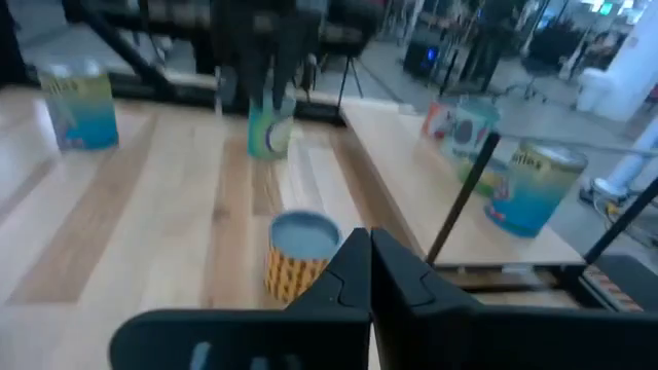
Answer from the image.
Operator: Pixel [451, 61] — depth, in inches?
Robot: Looking through the camera, pixel [451, 61] is about 175.0 inches away.
Operator: Pixel [154, 190] — depth, in inches?
Robot: Looking through the camera, pixel [154, 190] is about 15.1 inches away.
Operator: Pixel [286, 71] — depth, in inches?
Robot: Looking through the camera, pixel [286, 71] is about 10.6 inches away.
Operator: Pixel [388, 272] — depth, in inches?
Robot: Looking through the camera, pixel [388, 272] is about 2.9 inches away.
Operator: Pixel [233, 178] — depth, in inches?
Robot: Looking through the camera, pixel [233, 178] is about 17.3 inches away.
Operator: Pixel [408, 256] — depth, in inches?
Robot: Looking through the camera, pixel [408, 256] is about 3.2 inches away.
